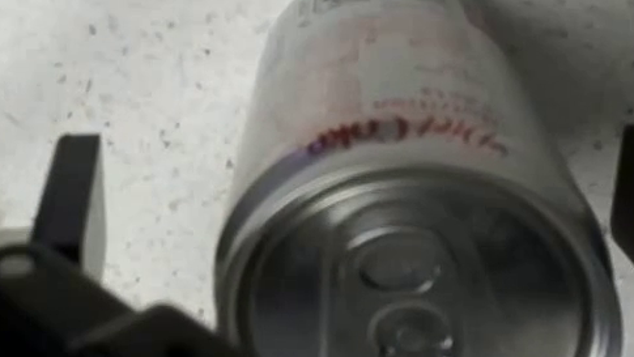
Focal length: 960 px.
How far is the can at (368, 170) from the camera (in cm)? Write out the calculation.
Real size ≈ 4.6 cm
Edge pixels: (234, 177), (564, 162)
Size in the image = sqrt((564 - 234)^2 + (177 - 162)^2) = 330 px
Depth = focal length * real size / size in the image = 960 * 4.6 / 330 = 13.4 cm
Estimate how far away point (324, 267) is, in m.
0.127
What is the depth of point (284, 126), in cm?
14.3
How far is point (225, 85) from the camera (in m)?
0.226
